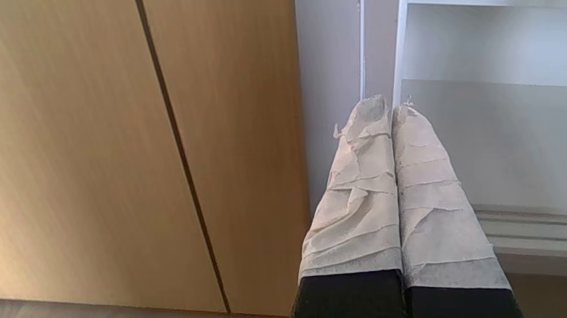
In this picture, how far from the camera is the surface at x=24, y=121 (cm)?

65.8 cm

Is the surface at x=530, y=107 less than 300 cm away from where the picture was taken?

yes

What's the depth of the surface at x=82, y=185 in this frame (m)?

0.723 m

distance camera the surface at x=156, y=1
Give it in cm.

51.6 cm

